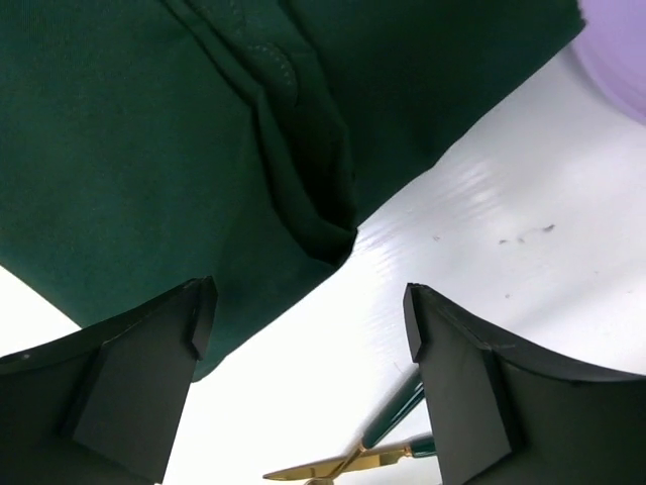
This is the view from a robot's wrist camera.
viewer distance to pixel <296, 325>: 25 centimeters
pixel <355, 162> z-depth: 20 centimeters
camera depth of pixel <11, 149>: 19 centimeters
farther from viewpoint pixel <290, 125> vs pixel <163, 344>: pixel <290, 125>
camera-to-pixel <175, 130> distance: 19 centimeters
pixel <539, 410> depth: 6 centimeters
